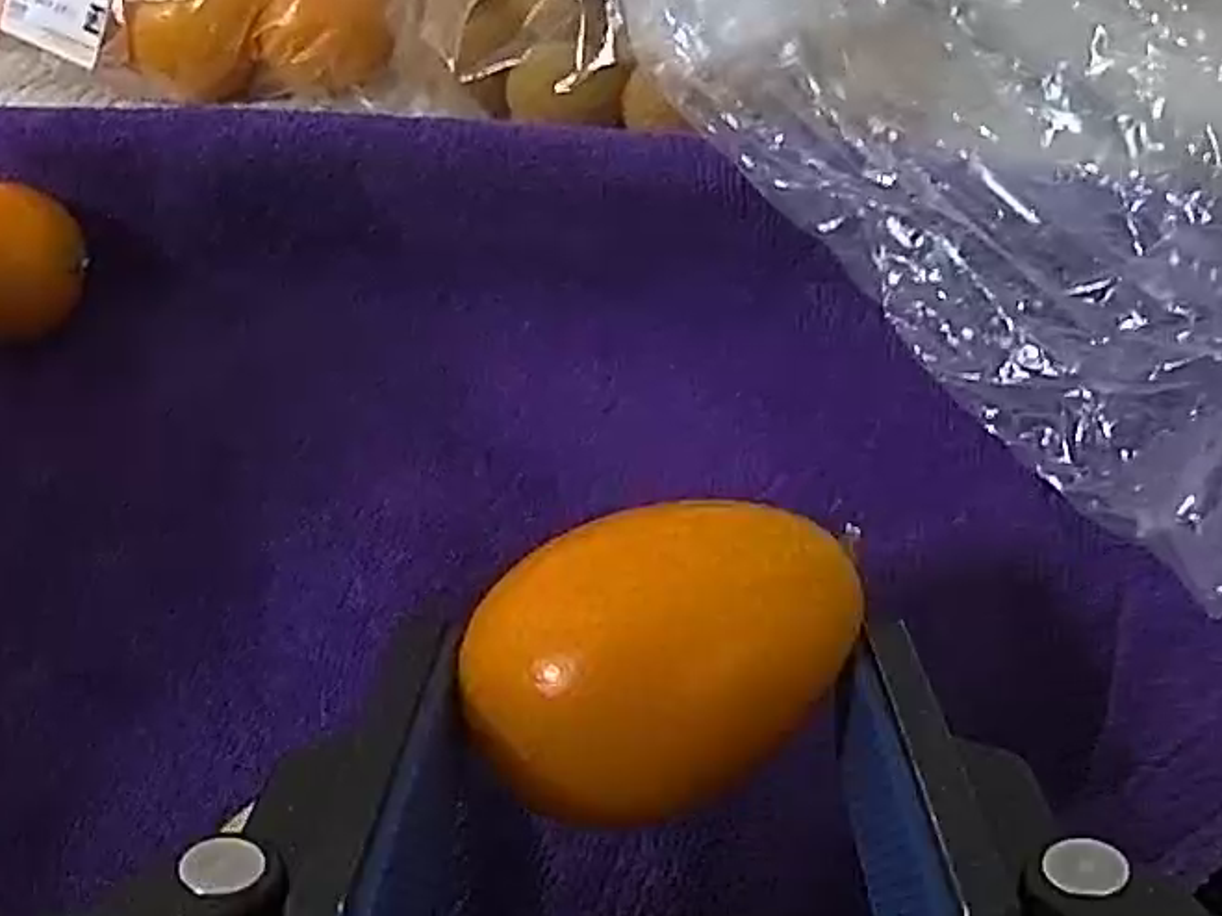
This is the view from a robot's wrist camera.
Question: If the camera turned away from the purple towel seen at (28, 618) by mistake, from which edge of the view would the purple towel seen at (28, 618) leave, left or right?
Answer: Left

Question: If a hand at the photo's centre retreats from the purple towel seen at (28, 618), does it go right or left?
Answer: Right

